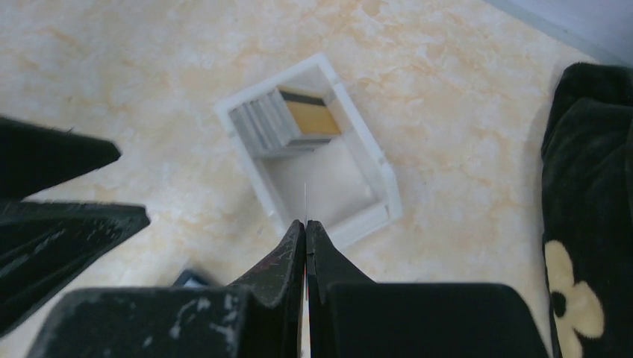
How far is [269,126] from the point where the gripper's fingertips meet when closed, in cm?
18.0

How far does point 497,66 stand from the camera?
1.293 ft

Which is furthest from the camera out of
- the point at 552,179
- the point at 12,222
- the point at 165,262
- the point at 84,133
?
the point at 84,133

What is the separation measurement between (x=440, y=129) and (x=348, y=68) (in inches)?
5.25

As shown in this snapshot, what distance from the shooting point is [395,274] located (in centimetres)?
35.8

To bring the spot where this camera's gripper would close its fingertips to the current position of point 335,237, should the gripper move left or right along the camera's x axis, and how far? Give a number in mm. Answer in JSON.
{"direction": "right", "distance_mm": 23}

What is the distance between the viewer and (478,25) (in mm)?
403

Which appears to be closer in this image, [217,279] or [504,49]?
[217,279]

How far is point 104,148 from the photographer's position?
20.2 cm

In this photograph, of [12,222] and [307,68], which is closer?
[12,222]

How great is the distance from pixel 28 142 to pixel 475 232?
15.56 inches

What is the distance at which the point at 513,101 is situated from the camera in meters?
0.387

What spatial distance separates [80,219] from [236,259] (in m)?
0.235

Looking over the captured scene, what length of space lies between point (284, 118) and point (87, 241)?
0.648ft

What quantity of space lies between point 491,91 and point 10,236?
0.444m

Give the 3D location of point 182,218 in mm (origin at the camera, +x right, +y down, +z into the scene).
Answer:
(-155, 43, 372)

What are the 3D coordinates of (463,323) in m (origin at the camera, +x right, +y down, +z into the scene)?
(0.014, 0.014, 0.031)

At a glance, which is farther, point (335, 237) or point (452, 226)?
point (452, 226)

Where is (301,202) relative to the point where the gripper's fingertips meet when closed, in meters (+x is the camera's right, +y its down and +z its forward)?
(-0.013, 0.004, 0.223)

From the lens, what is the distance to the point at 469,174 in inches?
14.72

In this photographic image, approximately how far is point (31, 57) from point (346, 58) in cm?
40.2

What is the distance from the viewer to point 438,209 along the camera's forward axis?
1.207 feet

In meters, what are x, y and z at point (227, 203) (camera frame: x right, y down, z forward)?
(-0.104, 0.026, 0.374)

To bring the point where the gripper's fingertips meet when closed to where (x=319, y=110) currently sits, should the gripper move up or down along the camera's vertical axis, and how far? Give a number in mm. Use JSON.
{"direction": "up", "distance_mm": 97}

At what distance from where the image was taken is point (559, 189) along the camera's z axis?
318mm

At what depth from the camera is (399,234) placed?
0.364 metres

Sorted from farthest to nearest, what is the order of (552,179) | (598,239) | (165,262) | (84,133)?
1. (84,133)
2. (165,262)
3. (552,179)
4. (598,239)
